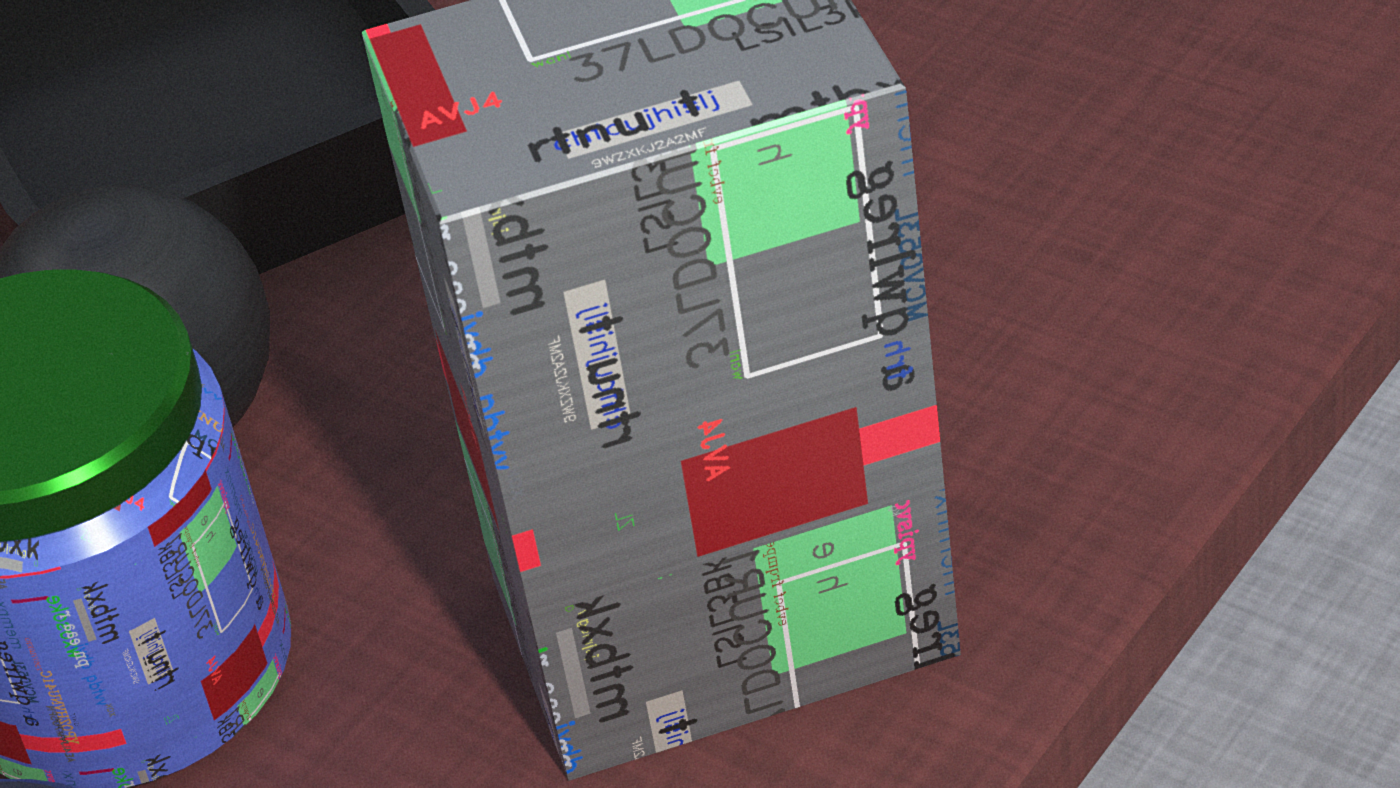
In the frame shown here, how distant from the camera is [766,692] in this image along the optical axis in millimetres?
724

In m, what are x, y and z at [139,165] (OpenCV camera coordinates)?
(-0.162, -0.066, 0.909)

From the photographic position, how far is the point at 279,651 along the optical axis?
74.8cm

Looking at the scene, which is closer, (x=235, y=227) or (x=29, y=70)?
(x=235, y=227)

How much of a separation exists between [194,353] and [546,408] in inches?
4.57

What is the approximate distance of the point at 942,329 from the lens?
820mm

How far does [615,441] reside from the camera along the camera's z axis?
25.97 inches

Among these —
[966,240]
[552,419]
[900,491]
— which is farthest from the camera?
[966,240]

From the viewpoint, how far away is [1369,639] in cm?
162.4

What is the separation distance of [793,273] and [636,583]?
0.281 ft

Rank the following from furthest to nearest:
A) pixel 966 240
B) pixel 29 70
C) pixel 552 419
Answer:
pixel 29 70 > pixel 966 240 > pixel 552 419

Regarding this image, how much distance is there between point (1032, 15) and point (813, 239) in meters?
0.294

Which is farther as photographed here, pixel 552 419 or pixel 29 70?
pixel 29 70

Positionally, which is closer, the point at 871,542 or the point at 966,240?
the point at 871,542

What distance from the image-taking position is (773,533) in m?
0.691

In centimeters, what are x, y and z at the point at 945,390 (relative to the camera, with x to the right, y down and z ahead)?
(6.3, -0.1, 80.3)

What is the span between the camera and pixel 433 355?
837 millimetres

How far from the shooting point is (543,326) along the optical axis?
0.634 meters

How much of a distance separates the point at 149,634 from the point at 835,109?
0.667 ft

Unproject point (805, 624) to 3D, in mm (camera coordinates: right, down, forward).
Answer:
(24, 52, 713)

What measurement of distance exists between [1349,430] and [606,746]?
1.087 meters

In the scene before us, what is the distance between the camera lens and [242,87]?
931mm

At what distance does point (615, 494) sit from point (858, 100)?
105mm
